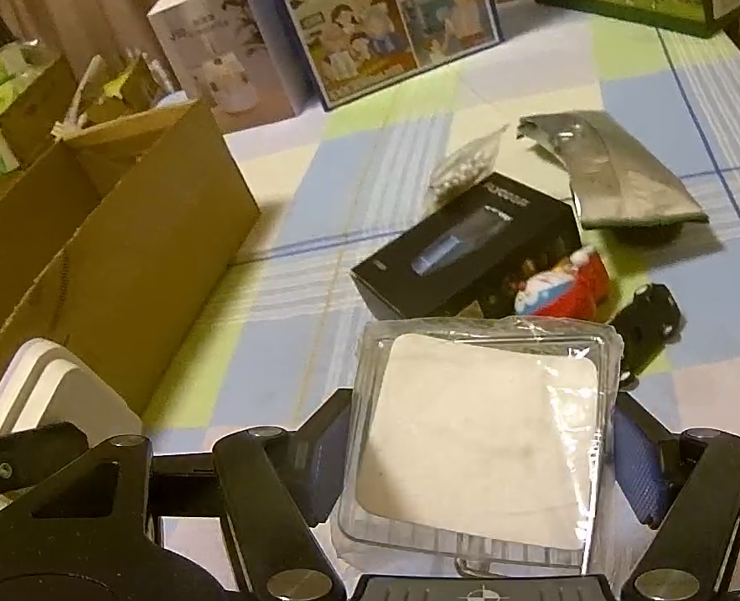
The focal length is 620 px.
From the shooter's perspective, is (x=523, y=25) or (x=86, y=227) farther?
(x=523, y=25)

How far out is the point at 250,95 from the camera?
0.691 meters

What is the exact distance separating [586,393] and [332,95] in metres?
0.609

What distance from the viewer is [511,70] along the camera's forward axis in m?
0.610

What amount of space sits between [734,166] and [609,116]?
0.360ft

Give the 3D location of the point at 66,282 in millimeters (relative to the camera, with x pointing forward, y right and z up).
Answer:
(379, -202, 8)

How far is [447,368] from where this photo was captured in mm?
134

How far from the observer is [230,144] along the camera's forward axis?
71.8 centimetres

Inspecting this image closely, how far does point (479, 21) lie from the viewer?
645 mm

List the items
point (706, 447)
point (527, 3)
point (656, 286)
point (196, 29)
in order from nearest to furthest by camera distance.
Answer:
point (706, 447)
point (656, 286)
point (196, 29)
point (527, 3)

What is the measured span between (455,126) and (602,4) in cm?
25.7

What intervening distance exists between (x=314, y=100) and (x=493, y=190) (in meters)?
0.387

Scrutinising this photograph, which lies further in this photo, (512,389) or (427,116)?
(427,116)

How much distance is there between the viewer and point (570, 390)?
0.124 m

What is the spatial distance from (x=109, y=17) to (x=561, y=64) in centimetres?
158.7

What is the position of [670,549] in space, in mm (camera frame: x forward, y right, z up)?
(60, 32, -29)

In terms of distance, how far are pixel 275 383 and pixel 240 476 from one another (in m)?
0.336

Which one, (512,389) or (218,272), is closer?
(512,389)

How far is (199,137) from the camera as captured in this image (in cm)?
49.8

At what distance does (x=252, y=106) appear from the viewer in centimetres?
70.3

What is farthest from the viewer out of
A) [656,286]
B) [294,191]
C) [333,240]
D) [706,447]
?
[294,191]

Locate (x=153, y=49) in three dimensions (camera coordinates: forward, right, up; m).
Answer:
(1.732, -0.690, 0.739)

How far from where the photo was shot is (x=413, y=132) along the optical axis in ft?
1.929
